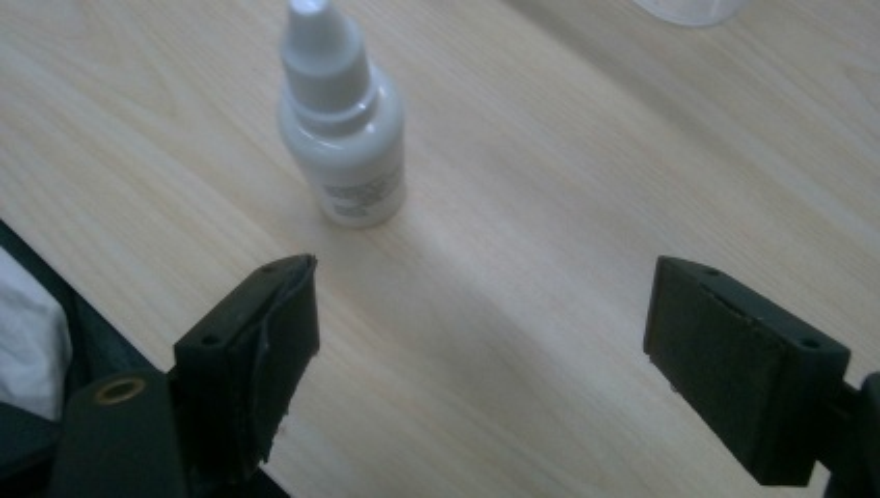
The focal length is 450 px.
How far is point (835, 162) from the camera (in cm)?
16.9
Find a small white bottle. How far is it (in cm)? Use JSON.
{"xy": [341, 113], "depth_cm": 9.4}
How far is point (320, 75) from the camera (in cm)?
8.4
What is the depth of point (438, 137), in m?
0.162
